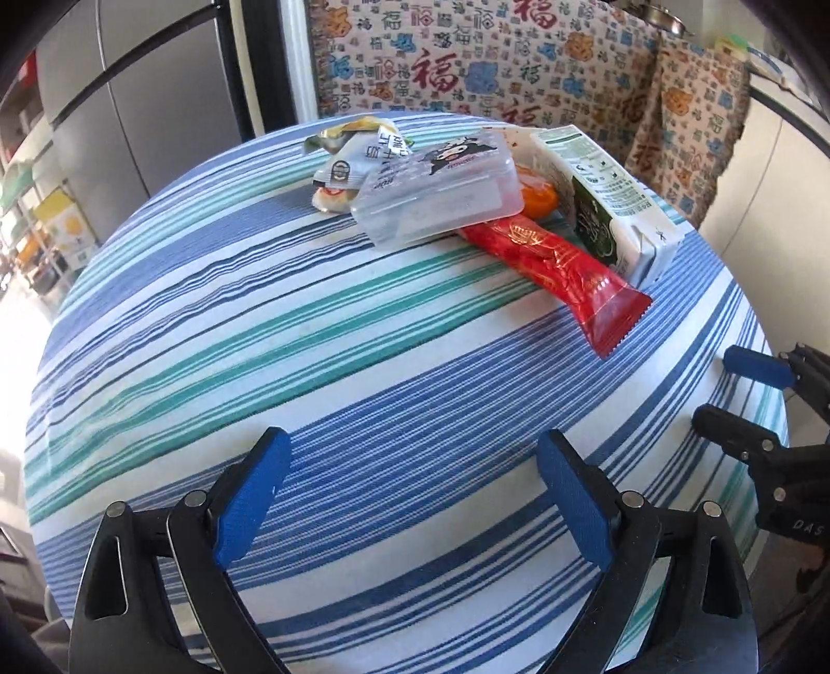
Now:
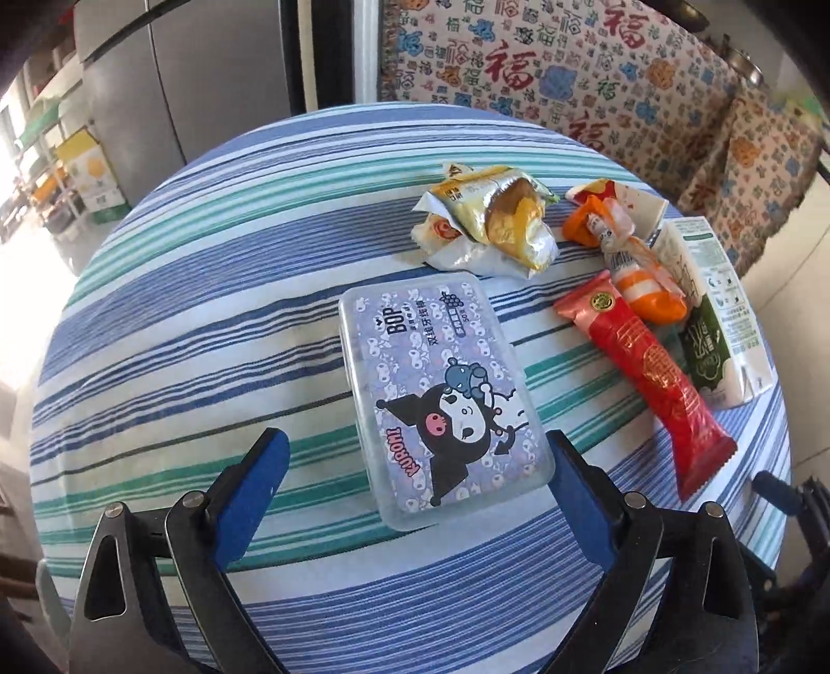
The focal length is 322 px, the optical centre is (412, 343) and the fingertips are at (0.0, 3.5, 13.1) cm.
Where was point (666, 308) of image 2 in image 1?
[533, 197]
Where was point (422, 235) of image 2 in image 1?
[317, 199]
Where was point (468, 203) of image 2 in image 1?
[345, 159]
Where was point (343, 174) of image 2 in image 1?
[273, 176]
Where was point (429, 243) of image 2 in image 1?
[323, 203]
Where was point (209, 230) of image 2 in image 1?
[168, 234]
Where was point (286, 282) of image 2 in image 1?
[219, 251]
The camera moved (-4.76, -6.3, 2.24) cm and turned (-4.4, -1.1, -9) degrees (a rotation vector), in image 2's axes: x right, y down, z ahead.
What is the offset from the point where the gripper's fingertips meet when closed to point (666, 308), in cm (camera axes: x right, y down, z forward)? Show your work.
Same point in image 1: (533, 197)
Lens distortion: too large to triangulate
Depth by eye ≈ 13.6 cm
Right of the camera ≈ 14.0 cm
Down from the camera ≈ -1.9 cm
Offset = (right, down, depth) - fingertips = (14.0, -1.9, 13.6) - (0.0, 3.5, 13.1) = (14.0, -5.4, 0.5) cm
Between the fingers? no
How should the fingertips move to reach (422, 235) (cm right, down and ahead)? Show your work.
Same point in image 1: (317, 199)
Lens distortion: too large to triangulate
Depth by eye ≈ 16.0 cm
Right of the camera ≈ 0.5 cm
Down from the camera ≈ -5.6 cm
Offset = (right, down, depth) - fingertips = (0.5, -5.6, 16.0) - (0.0, 3.5, 13.1) = (0.5, -9.1, 2.9) cm
Between the fingers? no
